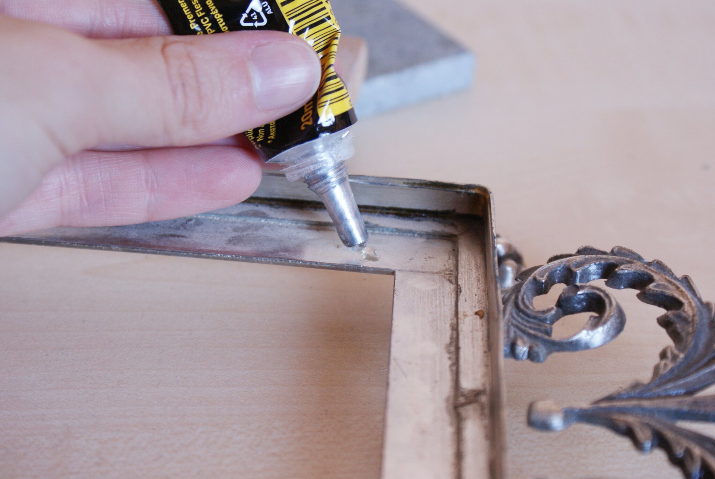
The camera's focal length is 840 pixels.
Depth of the metal glue applicator tip from the viewer? Use a full sentence.
Along the camera's viewing axis, the metal glue applicator tip is 15.7 centimeters out.
I'm wondering how far the glue nozzle seen at 329,180 is from the metal glue applicator tip seen at 341,208. Reply in plain English.
Straight-line distance, the metal glue applicator tip seen at 341,208 to the glue nozzle seen at 329,180: 0.6 centimeters.
Depth reading at the glue nozzle? Use a full sentence.
Relative to the camera, the glue nozzle sits at a depth of 15.5 centimeters.
